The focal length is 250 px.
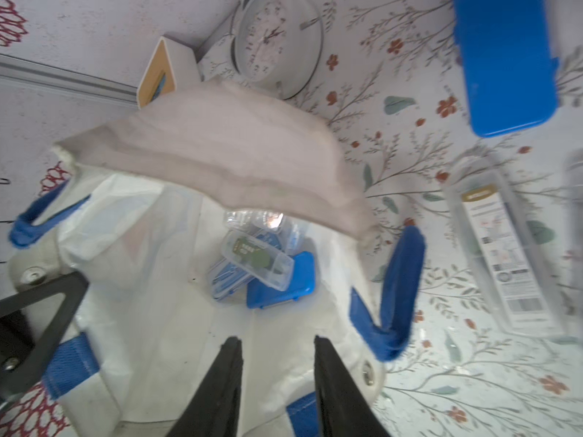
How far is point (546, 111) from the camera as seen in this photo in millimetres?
194

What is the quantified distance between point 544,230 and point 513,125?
0.275 ft

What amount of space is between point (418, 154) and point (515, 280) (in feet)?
0.427

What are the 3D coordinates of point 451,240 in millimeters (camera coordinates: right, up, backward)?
(157, -20, -251)

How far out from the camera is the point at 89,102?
555mm

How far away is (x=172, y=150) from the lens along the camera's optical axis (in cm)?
13.0

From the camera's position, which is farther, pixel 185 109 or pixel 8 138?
pixel 8 138

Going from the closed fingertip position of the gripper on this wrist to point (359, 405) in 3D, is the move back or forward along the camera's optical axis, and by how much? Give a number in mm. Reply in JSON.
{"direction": "back", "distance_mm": 31}

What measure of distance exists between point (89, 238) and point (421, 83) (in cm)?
33.3

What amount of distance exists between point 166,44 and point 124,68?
169 mm

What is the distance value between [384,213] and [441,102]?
0.115m

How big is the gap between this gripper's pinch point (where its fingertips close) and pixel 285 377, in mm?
192

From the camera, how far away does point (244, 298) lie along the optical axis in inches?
15.12

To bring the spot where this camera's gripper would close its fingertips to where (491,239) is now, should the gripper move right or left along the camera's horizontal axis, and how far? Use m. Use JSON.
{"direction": "right", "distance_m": 0.174}

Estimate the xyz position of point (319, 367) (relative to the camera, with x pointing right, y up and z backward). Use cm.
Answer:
(0.9, -4.8, -8.5)

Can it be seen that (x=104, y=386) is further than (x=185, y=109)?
Yes

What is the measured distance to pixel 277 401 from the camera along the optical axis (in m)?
0.245

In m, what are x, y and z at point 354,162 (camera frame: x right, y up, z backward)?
(0.076, 0.064, -0.303)

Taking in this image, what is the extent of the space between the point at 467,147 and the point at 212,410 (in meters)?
0.275

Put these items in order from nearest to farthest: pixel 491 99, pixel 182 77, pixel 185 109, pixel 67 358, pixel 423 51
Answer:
pixel 185 109 < pixel 67 358 < pixel 491 99 < pixel 423 51 < pixel 182 77

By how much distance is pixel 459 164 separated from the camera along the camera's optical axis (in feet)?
0.783

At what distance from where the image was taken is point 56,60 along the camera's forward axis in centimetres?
47.6

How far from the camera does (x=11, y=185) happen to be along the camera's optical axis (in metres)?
0.452

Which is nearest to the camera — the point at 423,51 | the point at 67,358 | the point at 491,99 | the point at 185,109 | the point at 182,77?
the point at 185,109

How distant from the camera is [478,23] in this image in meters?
0.211

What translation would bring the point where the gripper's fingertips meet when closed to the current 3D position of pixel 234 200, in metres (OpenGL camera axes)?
(-0.023, 0.058, -0.022)

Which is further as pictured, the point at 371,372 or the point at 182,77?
the point at 182,77
